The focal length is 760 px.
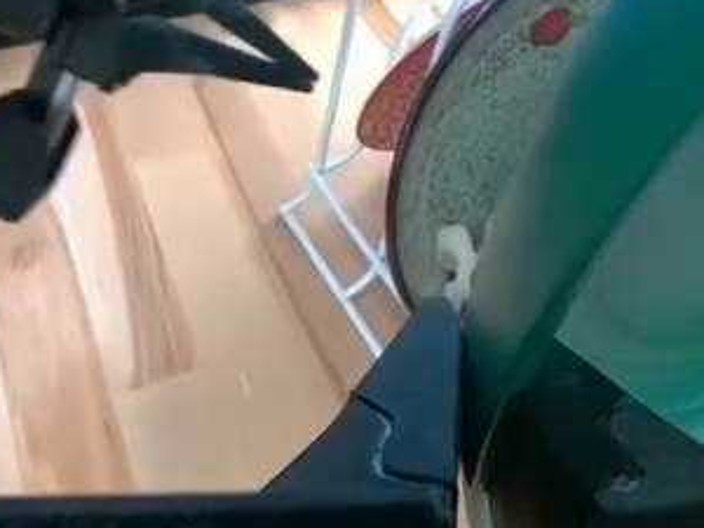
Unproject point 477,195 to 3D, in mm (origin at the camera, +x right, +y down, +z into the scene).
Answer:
(48, -26, 285)

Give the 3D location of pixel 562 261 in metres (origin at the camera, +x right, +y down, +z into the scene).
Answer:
(0.021, 0.000, 0.075)

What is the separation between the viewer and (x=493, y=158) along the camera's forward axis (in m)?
0.281

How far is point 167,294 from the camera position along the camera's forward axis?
0.408m

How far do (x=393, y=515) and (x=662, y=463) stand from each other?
0.034 m

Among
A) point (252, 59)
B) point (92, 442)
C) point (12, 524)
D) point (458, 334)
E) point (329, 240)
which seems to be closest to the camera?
point (12, 524)

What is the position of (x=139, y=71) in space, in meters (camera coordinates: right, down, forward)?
(-0.076, -0.069, 0.275)

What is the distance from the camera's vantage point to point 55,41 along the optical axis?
0.265 meters

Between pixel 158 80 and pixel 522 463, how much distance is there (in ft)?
1.568

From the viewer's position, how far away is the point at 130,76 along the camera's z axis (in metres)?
0.275

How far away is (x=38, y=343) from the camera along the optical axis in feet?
1.271

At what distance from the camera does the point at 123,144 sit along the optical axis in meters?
0.472

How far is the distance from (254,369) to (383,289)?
0.269 ft

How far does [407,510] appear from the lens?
0.036 metres

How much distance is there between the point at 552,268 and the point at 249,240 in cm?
36.4

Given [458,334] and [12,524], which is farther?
[458,334]

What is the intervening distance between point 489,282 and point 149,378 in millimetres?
316

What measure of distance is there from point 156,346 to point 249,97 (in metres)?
0.192

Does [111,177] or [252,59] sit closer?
[252,59]

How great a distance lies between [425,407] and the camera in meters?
0.073

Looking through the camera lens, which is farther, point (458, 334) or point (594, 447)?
point (458, 334)

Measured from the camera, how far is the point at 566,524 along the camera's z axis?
6.2cm

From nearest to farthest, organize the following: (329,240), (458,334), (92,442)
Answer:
(458,334) < (92,442) < (329,240)
